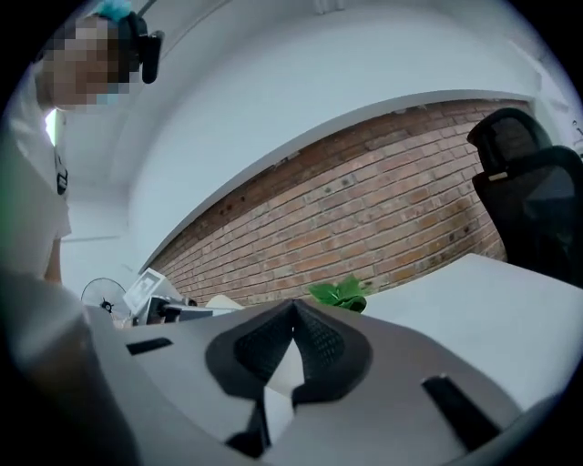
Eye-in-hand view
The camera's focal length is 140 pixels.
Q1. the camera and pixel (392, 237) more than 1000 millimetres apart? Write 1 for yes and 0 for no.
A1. 0

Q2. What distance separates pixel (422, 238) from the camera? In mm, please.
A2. 482

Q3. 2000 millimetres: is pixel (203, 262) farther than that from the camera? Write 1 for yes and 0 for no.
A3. 0

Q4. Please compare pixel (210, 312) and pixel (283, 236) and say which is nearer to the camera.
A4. pixel (210, 312)

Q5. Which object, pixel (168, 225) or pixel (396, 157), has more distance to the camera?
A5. pixel (168, 225)

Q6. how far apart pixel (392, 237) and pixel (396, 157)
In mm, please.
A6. 367

